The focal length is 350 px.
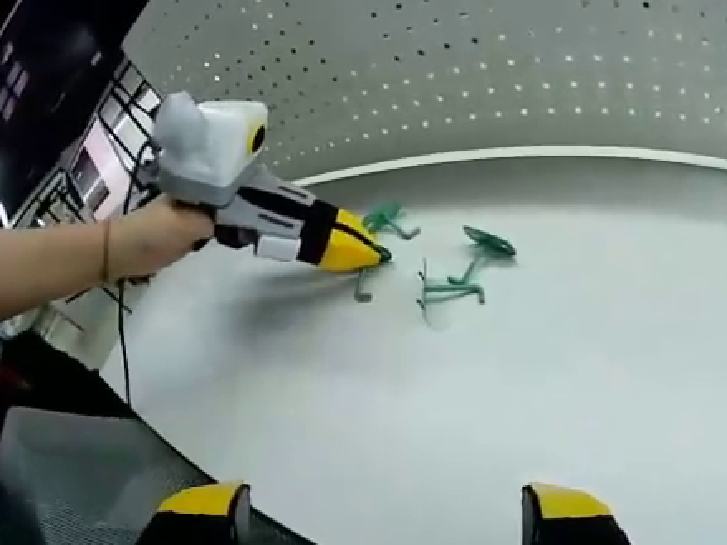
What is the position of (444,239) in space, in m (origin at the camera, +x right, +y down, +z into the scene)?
(0.067, -0.028, 0.284)

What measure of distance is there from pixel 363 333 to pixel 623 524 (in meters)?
0.212

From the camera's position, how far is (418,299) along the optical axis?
10.02 inches

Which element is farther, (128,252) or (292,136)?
(292,136)

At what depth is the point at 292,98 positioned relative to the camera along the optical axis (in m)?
0.378

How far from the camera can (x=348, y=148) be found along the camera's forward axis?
0.411 meters

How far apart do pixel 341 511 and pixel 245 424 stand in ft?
0.376

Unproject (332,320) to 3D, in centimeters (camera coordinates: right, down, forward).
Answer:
(-2.5, 3.9, 28.1)

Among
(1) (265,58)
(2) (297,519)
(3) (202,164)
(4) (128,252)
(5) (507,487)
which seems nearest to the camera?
(5) (507,487)

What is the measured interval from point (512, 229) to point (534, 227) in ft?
0.057

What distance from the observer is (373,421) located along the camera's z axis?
8.01 inches

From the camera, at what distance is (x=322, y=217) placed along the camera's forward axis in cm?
27.5

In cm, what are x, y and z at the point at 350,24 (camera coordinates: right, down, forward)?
(-1.5, -24.2, 27.6)

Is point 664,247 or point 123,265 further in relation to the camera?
point 123,265

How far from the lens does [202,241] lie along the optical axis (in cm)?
26.0

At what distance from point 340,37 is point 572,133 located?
0.238 metres

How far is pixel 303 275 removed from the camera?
0.343 meters

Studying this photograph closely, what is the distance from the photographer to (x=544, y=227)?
0.802 ft

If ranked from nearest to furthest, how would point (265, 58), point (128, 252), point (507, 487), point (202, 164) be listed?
point (507, 487)
point (202, 164)
point (128, 252)
point (265, 58)

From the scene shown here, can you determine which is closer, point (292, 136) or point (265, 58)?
point (265, 58)

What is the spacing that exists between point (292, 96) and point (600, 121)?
32.9cm

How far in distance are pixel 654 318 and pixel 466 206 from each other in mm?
187

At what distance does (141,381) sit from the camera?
1.249 feet
